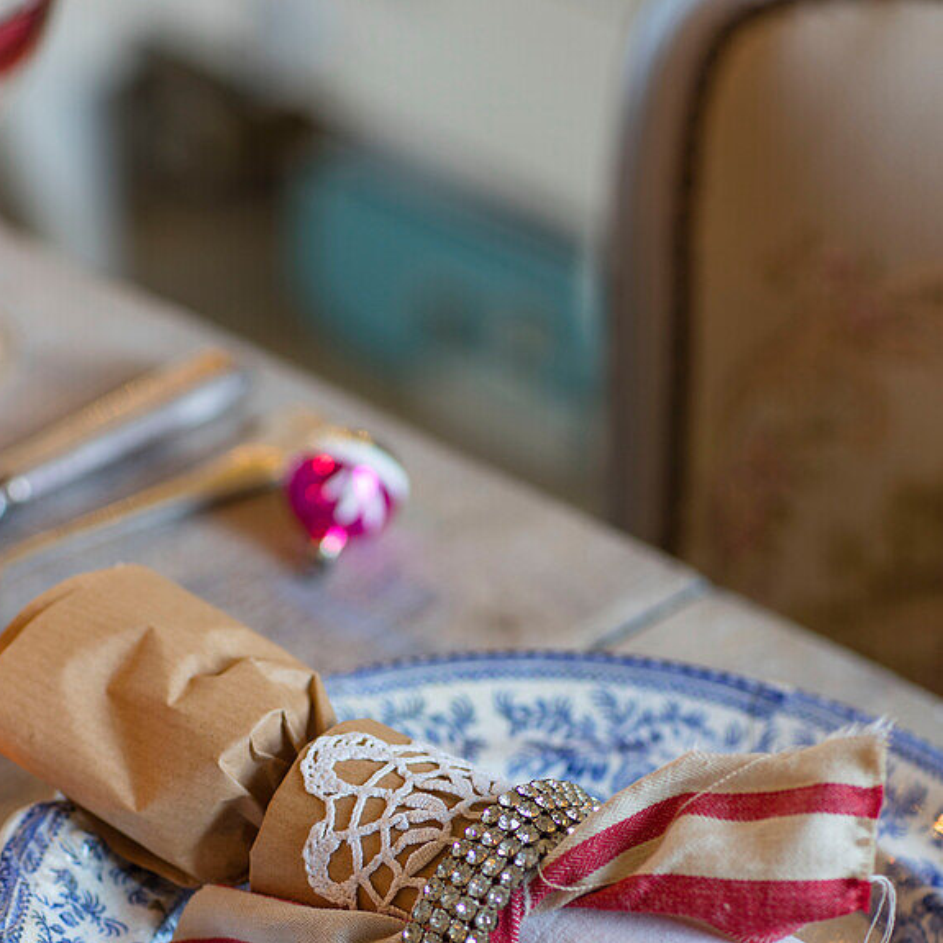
<question>So which is further, the brown kraft paper wrapping at (151, 717) or the pink and white bauble at (345, 489)?</question>
<answer>The pink and white bauble.</answer>
<question>Would you mind estimating how wide the brown kraft paper wrapping at (151, 717) is? No need to be exact.</question>
<answer>About 5cm.</answer>
<question>What's the minimum gripper opening that fits around the white lace doily at (384, 814)? No need to be exact.</question>
<answer>About 4cm.</answer>
<question>depth of the white lace doily at (384, 814)
No need to be exact.</question>
<answer>About 58cm.</answer>
<question>Judging by the image, how wide do you think the pink and white bauble at (345, 489) is? No need to be exact.</question>
<answer>About 3cm.</answer>
